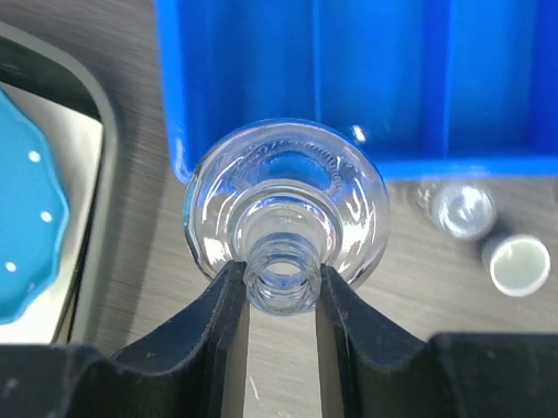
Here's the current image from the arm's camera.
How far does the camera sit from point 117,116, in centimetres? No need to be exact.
29 centimetres
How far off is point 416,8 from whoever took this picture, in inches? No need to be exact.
12 inches
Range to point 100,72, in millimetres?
340 millimetres
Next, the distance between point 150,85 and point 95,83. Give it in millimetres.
64 millimetres
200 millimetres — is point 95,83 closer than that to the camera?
No
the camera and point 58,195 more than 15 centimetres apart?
Yes
